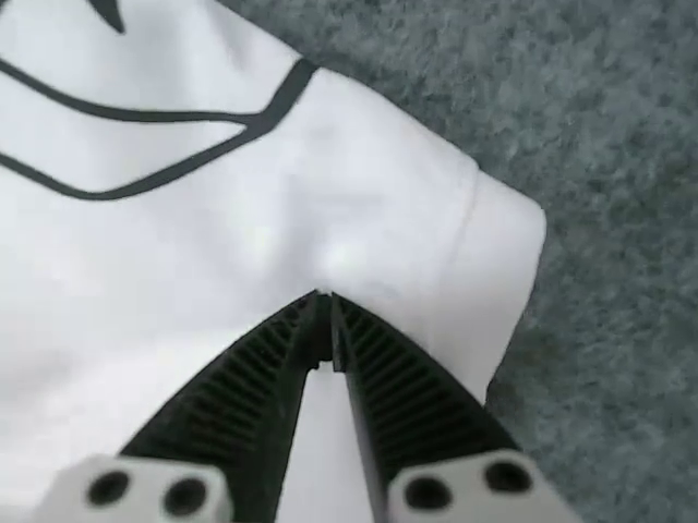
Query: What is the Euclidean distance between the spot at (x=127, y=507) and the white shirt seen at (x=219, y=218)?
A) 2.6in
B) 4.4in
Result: A
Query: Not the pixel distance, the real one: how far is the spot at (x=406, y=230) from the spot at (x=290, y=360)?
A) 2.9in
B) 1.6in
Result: B
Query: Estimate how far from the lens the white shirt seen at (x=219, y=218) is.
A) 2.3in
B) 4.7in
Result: B
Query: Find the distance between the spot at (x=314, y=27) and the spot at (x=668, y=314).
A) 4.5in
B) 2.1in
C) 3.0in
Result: A
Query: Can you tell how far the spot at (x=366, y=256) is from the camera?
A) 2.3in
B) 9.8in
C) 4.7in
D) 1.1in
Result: C
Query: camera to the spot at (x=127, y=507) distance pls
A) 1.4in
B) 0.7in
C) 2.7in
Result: C
